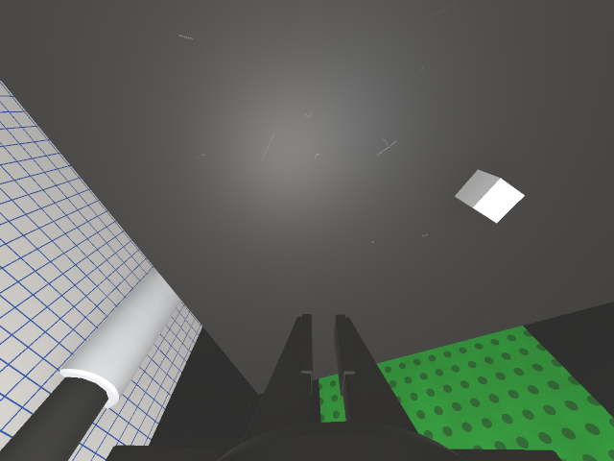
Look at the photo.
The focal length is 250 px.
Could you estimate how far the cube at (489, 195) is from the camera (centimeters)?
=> about 20.2 cm
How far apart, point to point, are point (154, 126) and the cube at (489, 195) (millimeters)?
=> about 275 mm
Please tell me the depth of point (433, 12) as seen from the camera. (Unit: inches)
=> about 6.8 in
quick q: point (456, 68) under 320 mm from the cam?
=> yes
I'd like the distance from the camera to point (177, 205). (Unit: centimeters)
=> about 23.3 cm
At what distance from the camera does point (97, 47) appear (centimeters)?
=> about 17.9 cm
